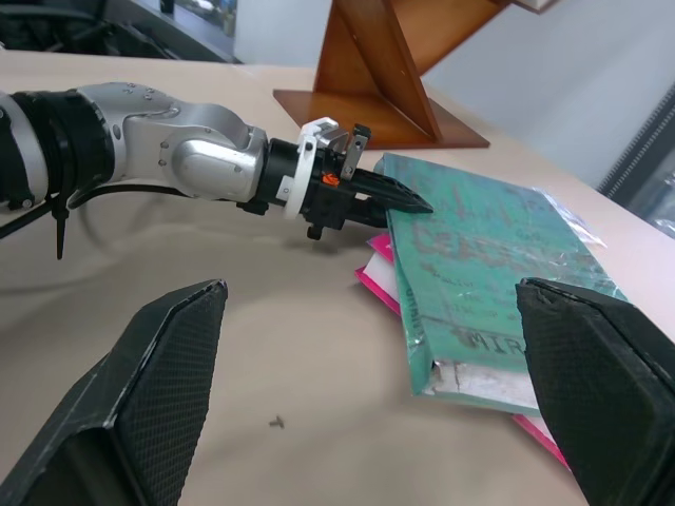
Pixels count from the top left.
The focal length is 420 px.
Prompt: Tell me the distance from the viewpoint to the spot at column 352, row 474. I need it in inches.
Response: Around 8 in.

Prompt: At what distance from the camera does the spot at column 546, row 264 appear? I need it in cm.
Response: Roughly 29 cm.

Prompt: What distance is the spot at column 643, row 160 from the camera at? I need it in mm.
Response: It's about 691 mm away.

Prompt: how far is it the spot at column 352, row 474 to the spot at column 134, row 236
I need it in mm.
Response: approx 226 mm

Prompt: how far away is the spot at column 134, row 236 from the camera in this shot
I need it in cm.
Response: 31 cm.

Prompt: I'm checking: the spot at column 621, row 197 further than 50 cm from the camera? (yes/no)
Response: yes

